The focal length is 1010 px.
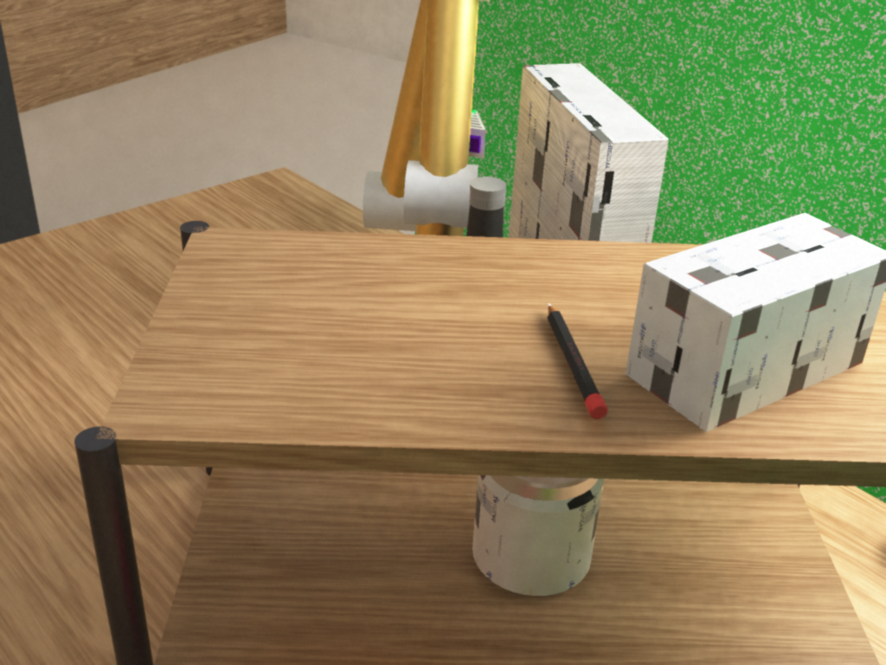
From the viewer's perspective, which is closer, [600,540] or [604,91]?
[600,540]

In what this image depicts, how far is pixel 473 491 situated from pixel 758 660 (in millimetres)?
254

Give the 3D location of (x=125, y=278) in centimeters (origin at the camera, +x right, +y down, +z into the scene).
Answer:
(-36.1, -6.1, 114.7)

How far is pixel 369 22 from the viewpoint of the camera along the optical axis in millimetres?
4653

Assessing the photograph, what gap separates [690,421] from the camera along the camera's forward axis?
0.568m

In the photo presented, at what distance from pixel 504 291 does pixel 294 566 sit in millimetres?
262

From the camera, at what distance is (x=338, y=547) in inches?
30.40

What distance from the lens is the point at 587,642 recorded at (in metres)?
0.703

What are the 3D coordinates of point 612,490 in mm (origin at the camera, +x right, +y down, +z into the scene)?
(141, 131, 842)

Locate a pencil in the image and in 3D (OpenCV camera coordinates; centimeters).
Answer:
[577, 364], at (7.9, 1.9, 59.4)

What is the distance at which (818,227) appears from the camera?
0.614m

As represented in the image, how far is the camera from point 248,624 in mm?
704

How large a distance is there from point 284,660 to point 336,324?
0.232m

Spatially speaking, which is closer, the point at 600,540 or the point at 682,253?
the point at 682,253

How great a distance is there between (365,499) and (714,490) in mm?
291

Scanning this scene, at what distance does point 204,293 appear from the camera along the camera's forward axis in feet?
2.186

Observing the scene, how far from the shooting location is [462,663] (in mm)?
683

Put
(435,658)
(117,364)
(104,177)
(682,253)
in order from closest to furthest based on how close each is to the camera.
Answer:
(682,253)
(435,658)
(117,364)
(104,177)
